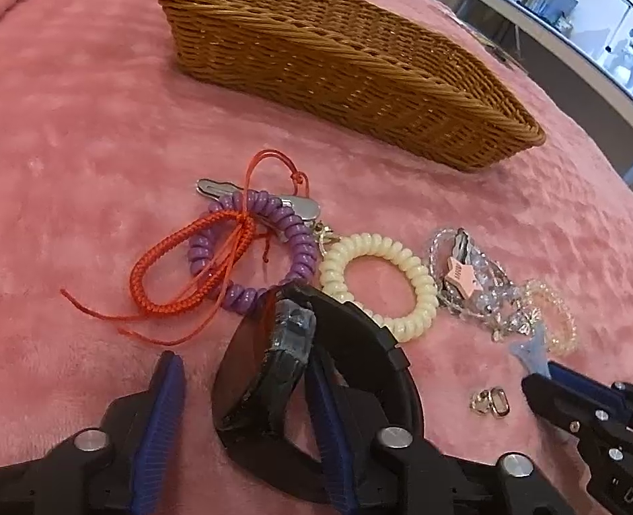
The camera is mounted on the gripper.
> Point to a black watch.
(273, 372)
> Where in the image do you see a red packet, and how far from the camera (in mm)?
Not in the image.
